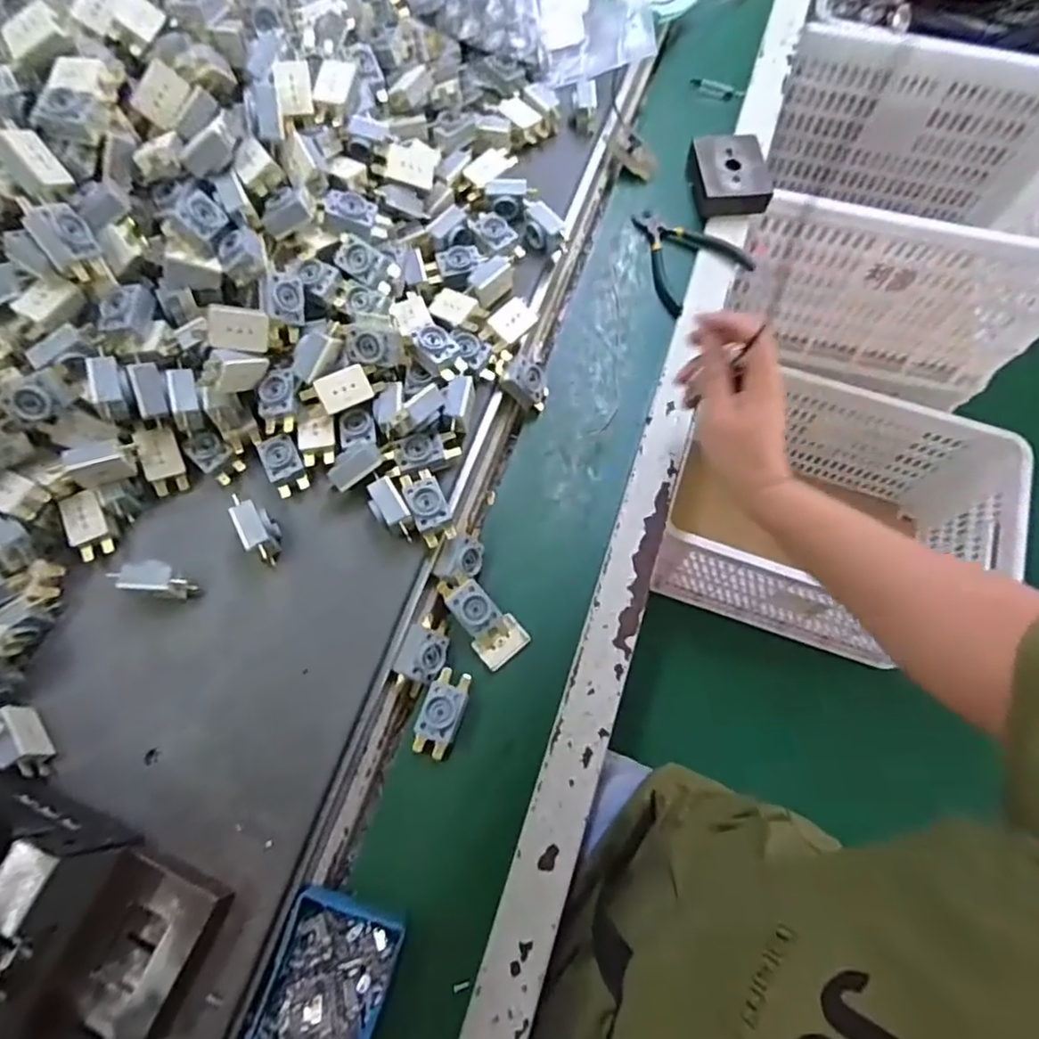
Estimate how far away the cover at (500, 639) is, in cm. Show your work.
Edges: (479, 659), (521, 625)
True size across the view: about 4.0 cm
Size in the image = sqrt((521 - 479)^2 + (659 - 625)^2) = 54 px
Focal length: about 620 px
Depth = focal length * true size / size in the image = 620 * 4.0 / 54 = 45.9 cm
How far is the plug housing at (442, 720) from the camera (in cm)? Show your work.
Edges: (449, 667), (417, 754)
True size across the view: about 6.5 cm
Size in the image = sqrt((449 - 417)^2 + (754 - 667)^2) = 93 px
Depth = focal length * true size / size in the image = 620 * 6.5 / 93 = 43.3 cm
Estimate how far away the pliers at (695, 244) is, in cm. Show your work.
Edges: (632, 217), (754, 270)
True size across the view: about 12.6 cm
Size in the image = sqrt((754 - 632)^2 + (270 - 217)^2) = 133 px
Depth = focal length * true size / size in the image = 620 * 12.6 / 133 = 58.7 cm
